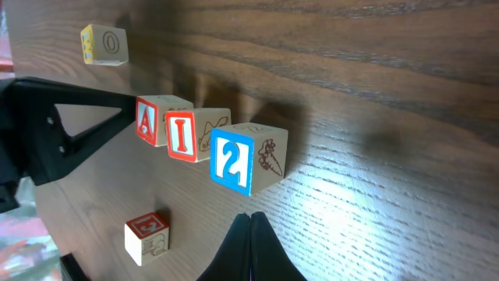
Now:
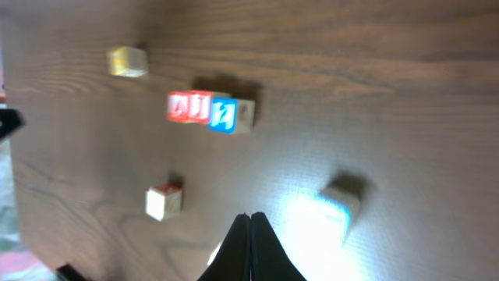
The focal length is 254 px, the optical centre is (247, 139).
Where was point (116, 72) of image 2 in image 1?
[86, 60]
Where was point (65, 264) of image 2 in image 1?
[68, 253]
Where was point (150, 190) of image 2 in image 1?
[127, 225]
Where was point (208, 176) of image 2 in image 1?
[199, 220]
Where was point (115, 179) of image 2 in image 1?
[103, 185]
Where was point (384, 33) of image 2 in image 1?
out of view
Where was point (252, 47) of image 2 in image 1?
[269, 38]
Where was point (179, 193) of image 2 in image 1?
[165, 230]
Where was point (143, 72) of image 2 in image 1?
[121, 62]
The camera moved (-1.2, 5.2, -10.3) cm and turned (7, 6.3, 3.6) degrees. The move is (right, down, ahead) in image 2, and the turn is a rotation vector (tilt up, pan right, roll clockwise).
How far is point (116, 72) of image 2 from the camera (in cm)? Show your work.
In image 1: (86, 60)
Lens distortion: small
Corrected for the turn = (86, 60) rotated by (-7, -6.3, -3.6) degrees = (45, 100)
Disparity in x = 45 − 116 = -71 px
Pixels from centre = 45 − 247 = -202 px
Depth = (focal length × move right − pixels from centre × move ahead) / disparity = (254 × (-1.2) − (-202) × (-10.3)) / (-71) = (-304.8 − 2080.6) / (-71) = -2385.4 / (-71) = 33.6 cm
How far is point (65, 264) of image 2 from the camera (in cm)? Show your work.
In image 1: (68, 253)
Lens distortion: small
Corrected for the turn = (68, 253) rotated by (-7, -6.3, -3.6) degrees = (17, 320)
Disparity in y = 320 − 264 = 56 px
Pixels from centre = 320 − 139 = 181 px
Depth = (focal length × move down − pixels from centre × move ahead) / disparity = (254 × 5.2 − 181 × (-10.3)) / 56 = (1320.8 − (-1864.3)) / 56 = 3185.1 / 56 = 56.9 cm
